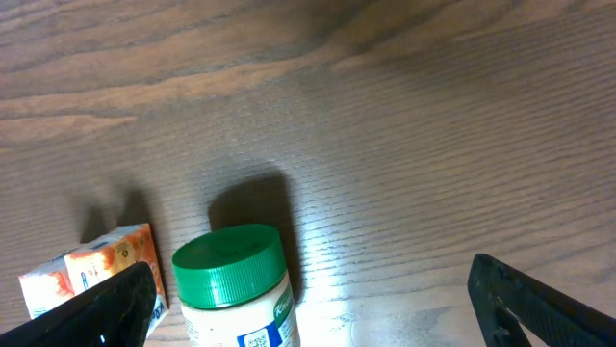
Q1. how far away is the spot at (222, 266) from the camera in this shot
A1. approximately 15.8 cm

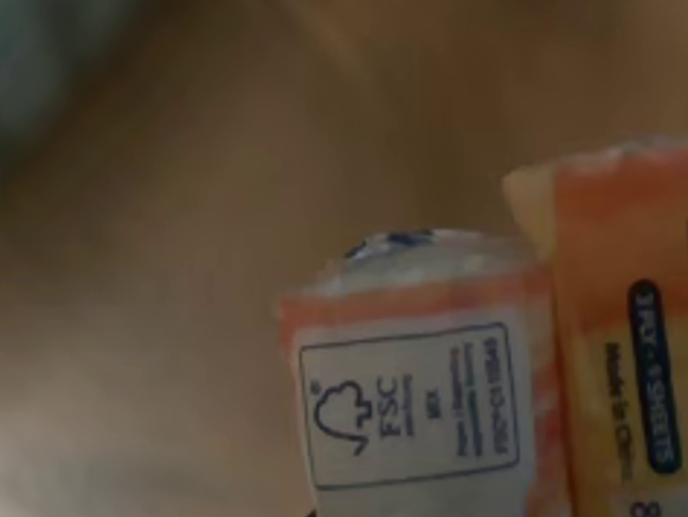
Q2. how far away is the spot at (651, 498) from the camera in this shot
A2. approximately 6.9 cm

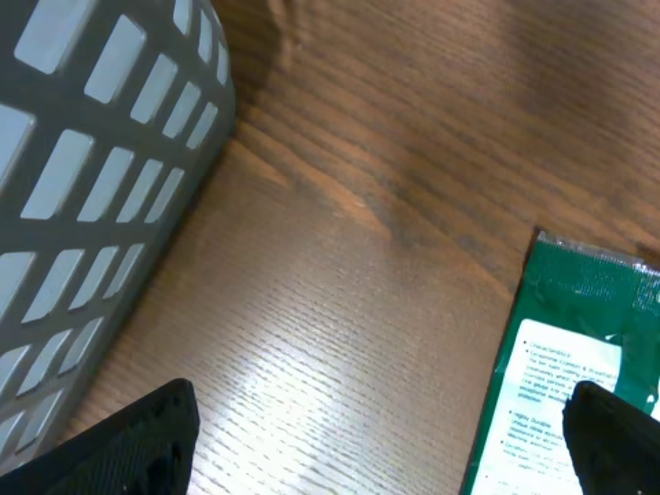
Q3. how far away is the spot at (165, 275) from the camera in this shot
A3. approximately 25.0 cm

